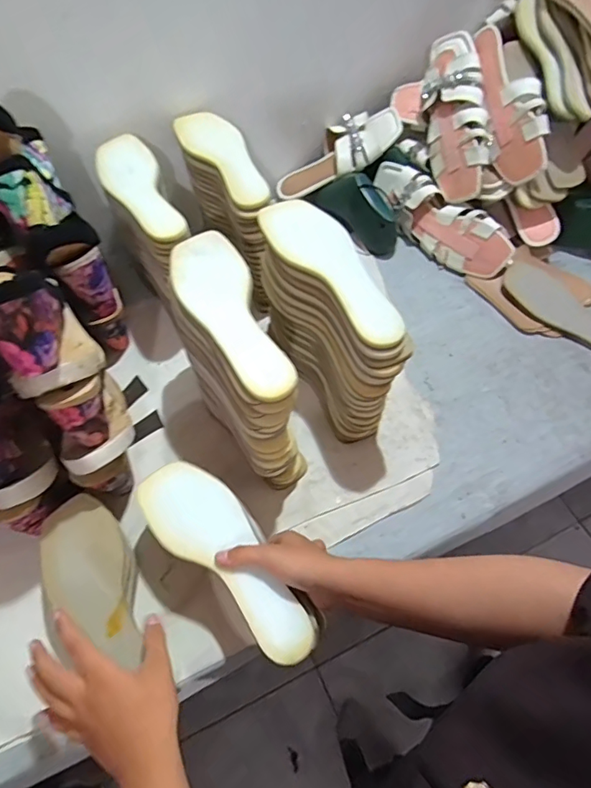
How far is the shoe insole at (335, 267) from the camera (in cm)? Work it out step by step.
Edge pixels: (268, 207), (403, 339)
Physical size ≈ 21.3 cm
Size in the image = √((403 − 268)² + (339 − 207)²) = 189 px
Focal length ≈ 490 px
Distance from the camera = focal length × physical size ÷ size in the image = 490 × 21.3 ÷ 189 = 55.2 cm
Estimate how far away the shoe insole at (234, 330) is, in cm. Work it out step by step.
Edge pixels: (182, 243), (291, 394)
Physical size ≈ 19.8 cm
Size in the image = √((291 − 182)² + (394 − 243)²) = 186 px
Distance from the camera = focal length × physical size ÷ size in the image = 490 × 19.8 ÷ 186 = 52.2 cm
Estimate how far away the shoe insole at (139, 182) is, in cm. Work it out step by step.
Edge pixels: (112, 138), (165, 243)
Physical size ≈ 15.9 cm
Size in the image = √((165 − 112)² + (243 − 138)²) = 118 px
Distance from the camera = focal length × physical size ÷ size in the image = 490 × 15.9 ÷ 118 = 66.0 cm
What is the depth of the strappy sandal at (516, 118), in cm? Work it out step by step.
Edge pixels: (493, 24), (517, 186)
Physical size ≈ 25.2 cm
Size in the image = √((517 − 493)² + (186 − 24)²) = 164 px
Distance from the camera = focal length × physical size ÷ size in the image = 490 × 25.2 ÷ 164 = 75.3 cm
